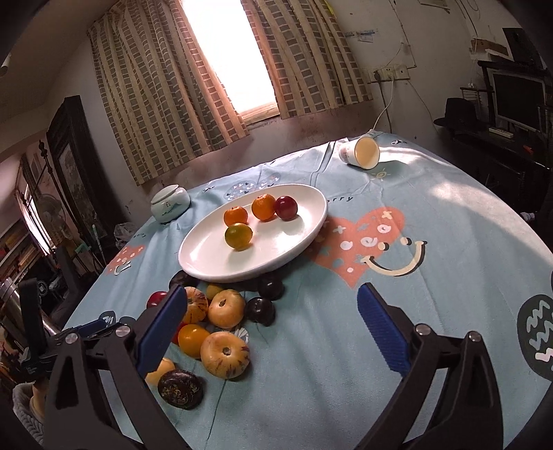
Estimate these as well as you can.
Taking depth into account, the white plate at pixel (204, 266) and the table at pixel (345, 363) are 25.0 centimetres apart.
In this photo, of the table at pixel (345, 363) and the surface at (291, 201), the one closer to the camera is the table at pixel (345, 363).
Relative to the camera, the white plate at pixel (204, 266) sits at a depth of 31.9 centimetres.
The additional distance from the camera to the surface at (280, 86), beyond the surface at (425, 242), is 66.1 centimetres.
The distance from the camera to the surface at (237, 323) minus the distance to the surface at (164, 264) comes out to -18.0 centimetres.
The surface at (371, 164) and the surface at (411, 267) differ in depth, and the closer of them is the surface at (411, 267).
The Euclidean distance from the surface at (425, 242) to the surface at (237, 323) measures 23.2 centimetres.
